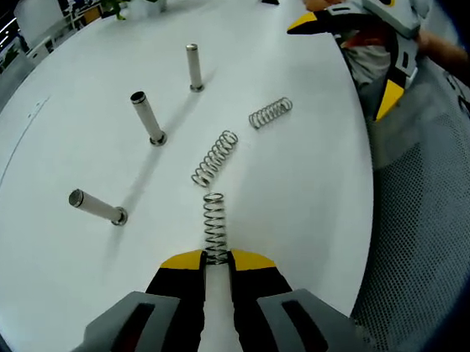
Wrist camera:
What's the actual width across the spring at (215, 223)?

I'd put it at 16 mm.

